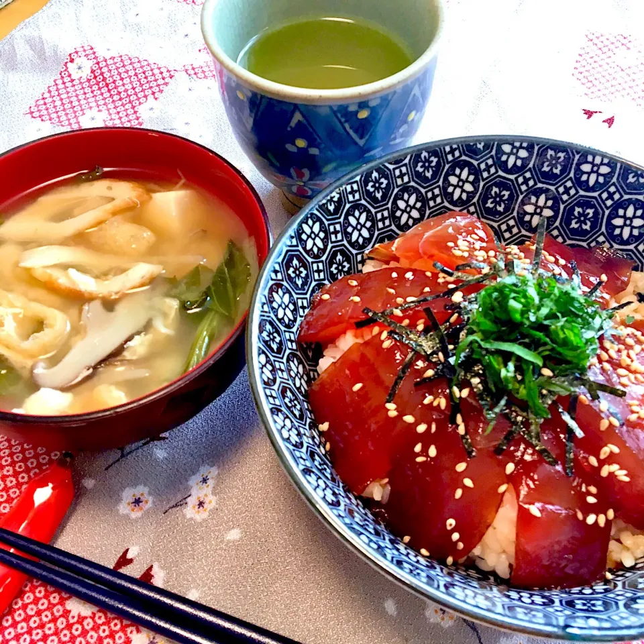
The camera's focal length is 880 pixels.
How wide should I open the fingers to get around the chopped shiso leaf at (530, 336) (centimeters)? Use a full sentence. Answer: From the image, the width of the chopped shiso leaf at (530, 336) is estimated at 5.0 centimeters.
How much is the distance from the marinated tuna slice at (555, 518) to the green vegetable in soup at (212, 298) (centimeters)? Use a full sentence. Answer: Going straight from the marinated tuna slice at (555, 518) to the green vegetable in soup at (212, 298) covers 14.3 centimeters.
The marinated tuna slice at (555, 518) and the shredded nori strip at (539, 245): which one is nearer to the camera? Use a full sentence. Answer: In this photo, of the marinated tuna slice at (555, 518) and the shredded nori strip at (539, 245), the one closer to the camera is the marinated tuna slice.
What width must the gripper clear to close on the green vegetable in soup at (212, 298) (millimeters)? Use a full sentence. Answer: Edge to edge, the green vegetable in soup at (212, 298) spans 26 millimeters.
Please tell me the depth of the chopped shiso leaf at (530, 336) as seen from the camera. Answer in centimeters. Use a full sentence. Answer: The distance between the lens and the chopped shiso leaf at (530, 336) is 27.2 centimeters.
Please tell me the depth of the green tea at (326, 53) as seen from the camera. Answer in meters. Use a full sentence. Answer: The distance between the lens and the green tea at (326, 53) is 0.369 meters.
